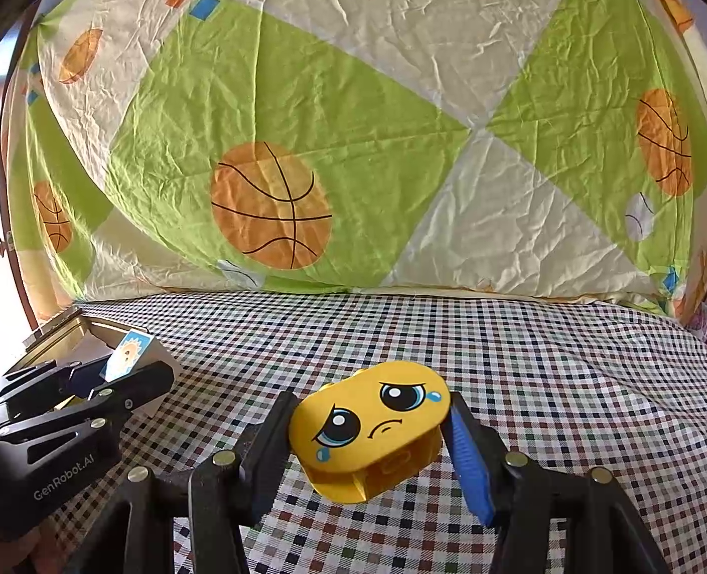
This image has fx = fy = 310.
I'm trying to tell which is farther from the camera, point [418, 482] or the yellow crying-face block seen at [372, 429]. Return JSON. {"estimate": "point [418, 482]"}
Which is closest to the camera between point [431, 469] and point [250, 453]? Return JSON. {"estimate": "point [250, 453]"}
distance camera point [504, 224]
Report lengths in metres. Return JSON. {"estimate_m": 0.317}
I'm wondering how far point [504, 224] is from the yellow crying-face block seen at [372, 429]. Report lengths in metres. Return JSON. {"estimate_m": 0.301}
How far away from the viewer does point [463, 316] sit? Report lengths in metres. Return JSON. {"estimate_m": 0.334}
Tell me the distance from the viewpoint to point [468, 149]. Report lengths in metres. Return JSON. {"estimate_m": 0.292}
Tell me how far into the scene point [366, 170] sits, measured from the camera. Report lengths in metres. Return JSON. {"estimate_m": 0.317}
